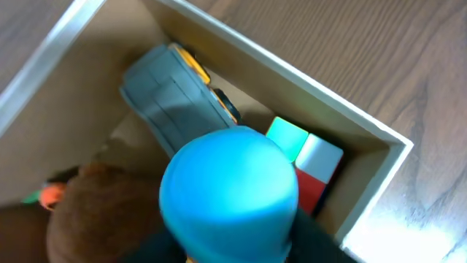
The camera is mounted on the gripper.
Imagine someone sliding the brown plush at (95, 208) over to the grey-and-yellow toy car at (175, 92). Right or left, in the image? -> right
the move from the container at (343, 120) to the brown plush at (95, 208) in camera left/right, up/down, forward/back? Measure in m. Use signs: + is right and down and forward. -> -0.139, 0.053, 0.027
Tell me whether the brown plush at (95, 208) needs to go down or up in the image to reach the grey-and-yellow toy car at (175, 92). -> up
